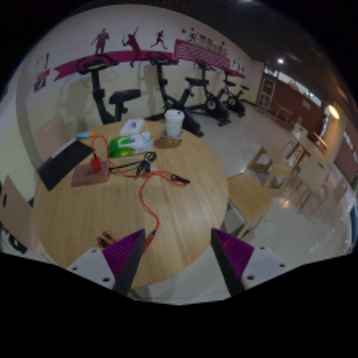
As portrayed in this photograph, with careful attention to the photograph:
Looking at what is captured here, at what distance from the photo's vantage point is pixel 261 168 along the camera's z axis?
1848mm

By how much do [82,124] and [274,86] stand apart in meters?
7.721

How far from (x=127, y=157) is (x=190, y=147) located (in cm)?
30.1

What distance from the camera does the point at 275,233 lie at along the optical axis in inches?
47.81

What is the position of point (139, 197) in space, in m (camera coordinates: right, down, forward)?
(-0.126, 0.060, 0.433)

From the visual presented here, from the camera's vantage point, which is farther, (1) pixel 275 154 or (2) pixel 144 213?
(1) pixel 275 154

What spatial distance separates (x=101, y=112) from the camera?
1.355 m

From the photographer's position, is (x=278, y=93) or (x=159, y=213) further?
(x=278, y=93)

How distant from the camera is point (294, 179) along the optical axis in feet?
6.476

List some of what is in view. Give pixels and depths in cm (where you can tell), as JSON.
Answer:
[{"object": "round wooden table", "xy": [88, 216], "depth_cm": 35.5}, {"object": "orange cable", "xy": [141, 195]}, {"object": "white cup", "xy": [174, 124], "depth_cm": 59.4}, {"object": "dark laptop", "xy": [64, 165], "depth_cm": 48.2}, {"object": "dark charger", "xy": [147, 165], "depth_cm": 48.5}, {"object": "green box", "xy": [128, 147], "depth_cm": 55.7}]

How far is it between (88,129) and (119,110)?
41.41 inches

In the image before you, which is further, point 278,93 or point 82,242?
point 278,93

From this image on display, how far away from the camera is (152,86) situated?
2132mm

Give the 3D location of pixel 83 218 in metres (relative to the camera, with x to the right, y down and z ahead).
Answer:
(-0.297, 0.124, 0.347)

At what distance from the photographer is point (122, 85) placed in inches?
67.04

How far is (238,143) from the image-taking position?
8.211 feet

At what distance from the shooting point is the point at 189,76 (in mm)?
2533

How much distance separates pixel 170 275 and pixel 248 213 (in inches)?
29.07
